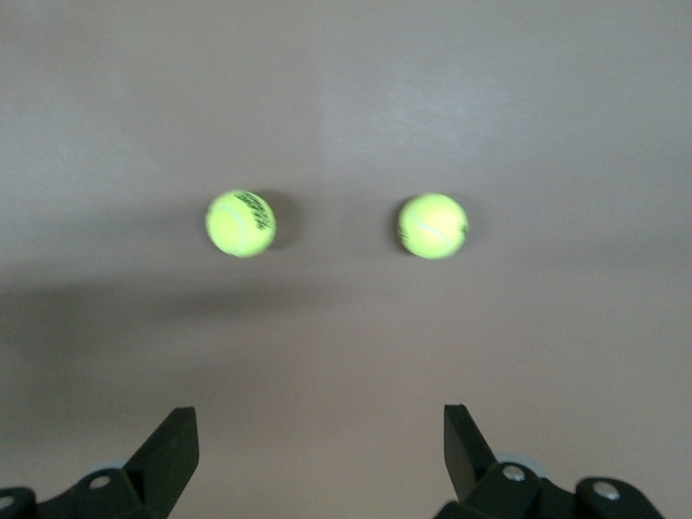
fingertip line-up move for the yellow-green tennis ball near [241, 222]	9.1 cm to the left / 6.9 cm up
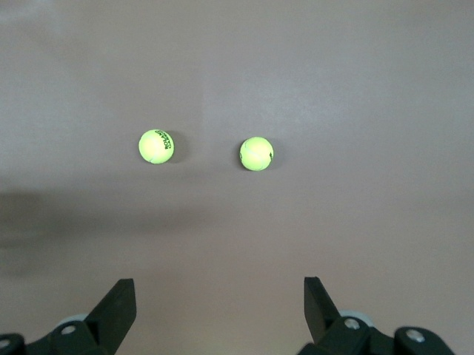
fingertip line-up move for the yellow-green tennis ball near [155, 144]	14.3 cm to the left / 8.0 cm up
